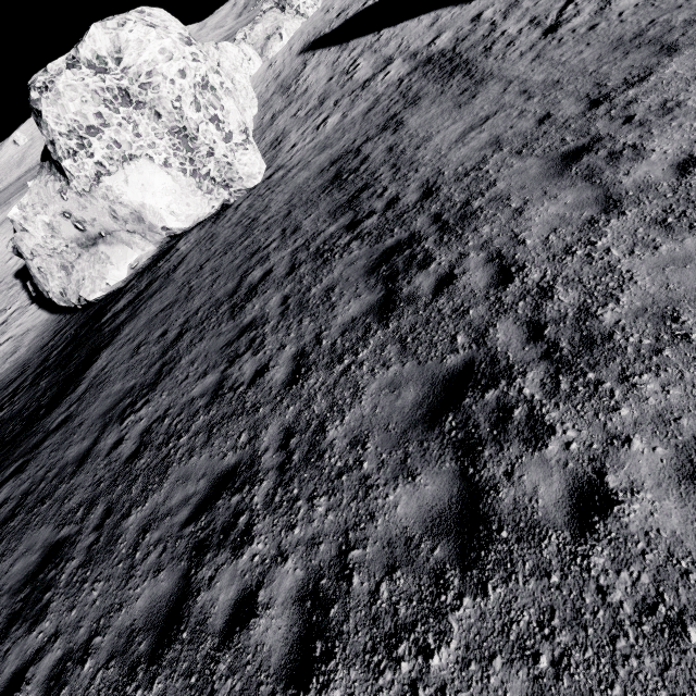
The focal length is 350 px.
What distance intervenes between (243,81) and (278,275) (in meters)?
22.6

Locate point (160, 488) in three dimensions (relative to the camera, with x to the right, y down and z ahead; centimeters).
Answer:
(-346, 260, 642)

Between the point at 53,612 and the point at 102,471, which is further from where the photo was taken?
the point at 102,471

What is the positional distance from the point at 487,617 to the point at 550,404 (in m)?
2.33

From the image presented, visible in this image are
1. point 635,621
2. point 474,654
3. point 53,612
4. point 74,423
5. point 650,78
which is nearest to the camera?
point 635,621

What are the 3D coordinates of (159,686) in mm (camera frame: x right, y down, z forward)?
(-2232, 4008, 4117)

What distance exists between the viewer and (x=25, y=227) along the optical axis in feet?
52.0

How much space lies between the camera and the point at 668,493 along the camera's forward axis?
3160 mm

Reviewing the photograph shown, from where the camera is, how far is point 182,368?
9109 mm

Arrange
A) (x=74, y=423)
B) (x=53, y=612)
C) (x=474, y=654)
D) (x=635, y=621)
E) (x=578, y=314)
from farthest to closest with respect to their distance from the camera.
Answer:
1. (x=74, y=423)
2. (x=53, y=612)
3. (x=578, y=314)
4. (x=474, y=654)
5. (x=635, y=621)

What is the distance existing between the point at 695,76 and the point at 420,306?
24.3 feet

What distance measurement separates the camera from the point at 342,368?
6230 mm

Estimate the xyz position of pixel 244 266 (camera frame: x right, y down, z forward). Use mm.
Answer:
(-3448, -2690, 11555)

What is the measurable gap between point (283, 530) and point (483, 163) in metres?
9.03

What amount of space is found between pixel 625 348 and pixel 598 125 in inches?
240

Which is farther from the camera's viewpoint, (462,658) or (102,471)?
(102,471)

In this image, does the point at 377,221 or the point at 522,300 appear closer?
the point at 522,300

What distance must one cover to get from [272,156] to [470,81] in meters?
10.5

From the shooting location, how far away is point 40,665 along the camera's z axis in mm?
5109

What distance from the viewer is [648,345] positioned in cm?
406

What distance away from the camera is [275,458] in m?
5.58

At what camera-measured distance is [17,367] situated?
20594mm

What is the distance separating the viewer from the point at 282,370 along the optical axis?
7008 millimetres
